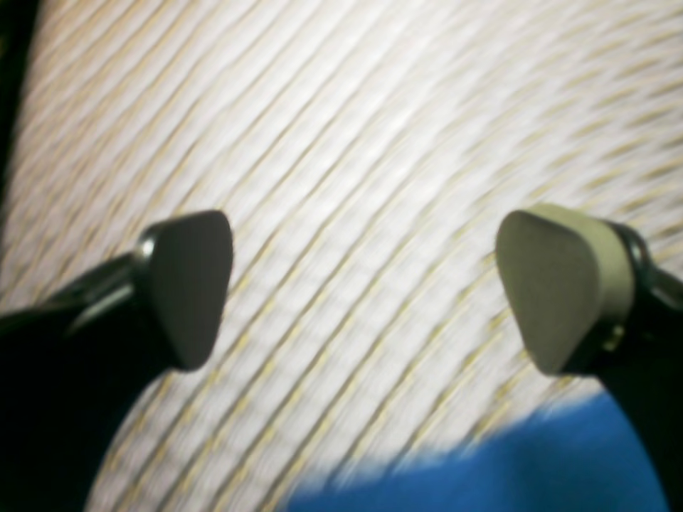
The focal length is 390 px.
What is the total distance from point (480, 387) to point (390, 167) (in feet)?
0.552

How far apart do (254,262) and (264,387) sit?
0.300ft

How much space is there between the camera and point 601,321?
61 mm

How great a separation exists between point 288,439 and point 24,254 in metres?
0.282

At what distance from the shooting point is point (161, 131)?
0.353 m

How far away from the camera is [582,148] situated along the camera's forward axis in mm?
259

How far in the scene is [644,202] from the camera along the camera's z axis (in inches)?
9.27

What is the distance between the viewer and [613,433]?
8.03 inches

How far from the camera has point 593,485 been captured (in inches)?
7.90

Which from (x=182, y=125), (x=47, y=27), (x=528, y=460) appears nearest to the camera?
(x=528, y=460)

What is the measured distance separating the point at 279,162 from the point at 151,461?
0.237 meters

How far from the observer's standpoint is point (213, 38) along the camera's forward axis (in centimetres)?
36.6

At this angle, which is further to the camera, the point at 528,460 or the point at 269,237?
the point at 269,237

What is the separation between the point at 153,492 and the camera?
0.897ft

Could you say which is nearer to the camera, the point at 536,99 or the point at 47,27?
the point at 536,99

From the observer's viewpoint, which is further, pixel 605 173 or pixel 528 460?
pixel 605 173

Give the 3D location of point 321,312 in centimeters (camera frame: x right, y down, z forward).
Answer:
(-1.4, 4.0, 27.7)

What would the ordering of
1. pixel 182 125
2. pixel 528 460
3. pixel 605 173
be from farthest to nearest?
pixel 182 125 → pixel 605 173 → pixel 528 460

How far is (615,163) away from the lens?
0.249m

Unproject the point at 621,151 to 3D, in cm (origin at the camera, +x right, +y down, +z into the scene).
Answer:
(19.5, -7.3, 25.1)

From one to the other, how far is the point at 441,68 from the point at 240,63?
176 millimetres

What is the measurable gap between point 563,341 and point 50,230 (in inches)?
16.07

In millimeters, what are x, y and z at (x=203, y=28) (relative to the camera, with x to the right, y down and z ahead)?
(-126, -212, 372)
